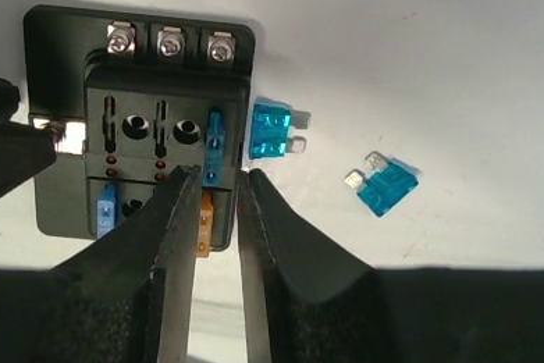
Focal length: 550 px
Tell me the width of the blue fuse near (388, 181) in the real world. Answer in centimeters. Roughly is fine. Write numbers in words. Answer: two centimetres
